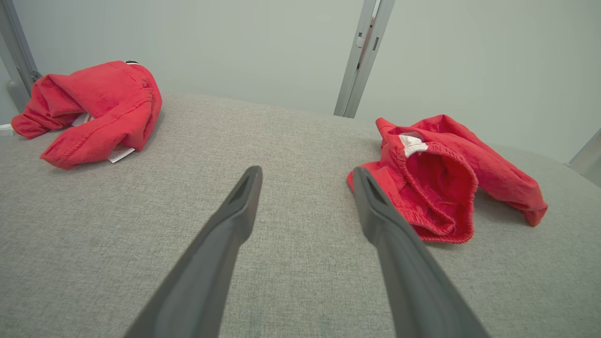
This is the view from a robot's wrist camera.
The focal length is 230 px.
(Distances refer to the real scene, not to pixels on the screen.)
Between the point at 402,242 and the point at 396,55, the distance is 29.0 inches.
The distance separating the point at 558,189 and the point at 100,103 is roughly 28.1 inches.
Subtracting the depth of the point at 100,103 from that of the point at 371,139 gives 5.0 inches.
The actual distance between the point at 319,315 and the point at 371,139 is close to 11.4 inches.
The distance between the lens and the point at 558,189 is 15.0 inches.
